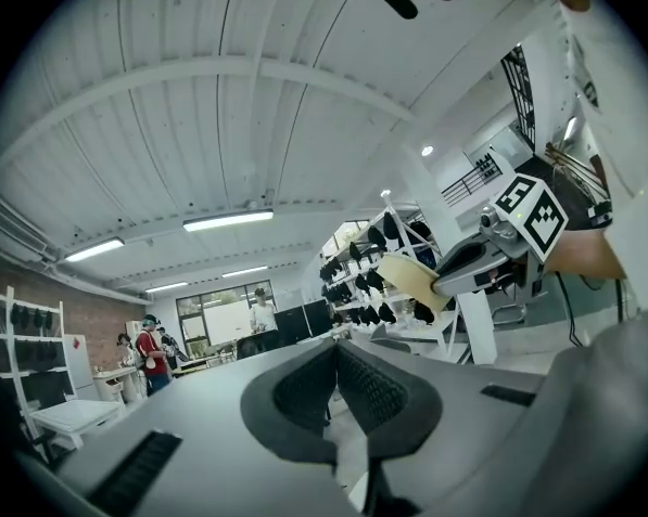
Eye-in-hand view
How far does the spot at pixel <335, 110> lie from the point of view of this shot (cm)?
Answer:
134 centimetres.
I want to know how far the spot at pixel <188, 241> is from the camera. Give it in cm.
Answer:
271 centimetres.
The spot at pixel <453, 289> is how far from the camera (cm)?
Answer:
18 centimetres.
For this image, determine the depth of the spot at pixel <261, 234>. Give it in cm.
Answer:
349 centimetres.
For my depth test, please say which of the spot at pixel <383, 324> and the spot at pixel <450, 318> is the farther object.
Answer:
The spot at pixel <383, 324>.
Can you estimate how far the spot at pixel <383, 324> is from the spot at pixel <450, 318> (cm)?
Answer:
75 centimetres.
